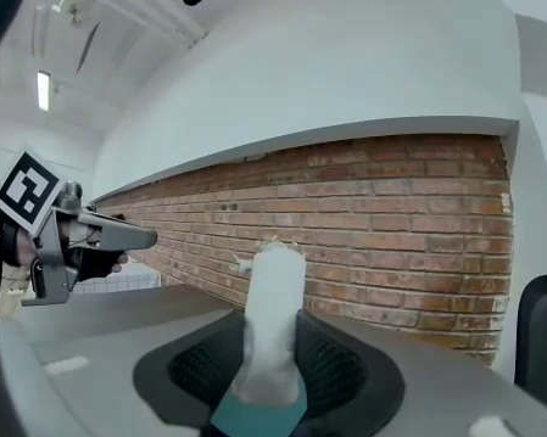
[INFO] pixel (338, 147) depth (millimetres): 635
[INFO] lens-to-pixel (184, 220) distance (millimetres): 1056
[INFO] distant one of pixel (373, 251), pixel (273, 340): pixel (373, 251)
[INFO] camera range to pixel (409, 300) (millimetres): 448
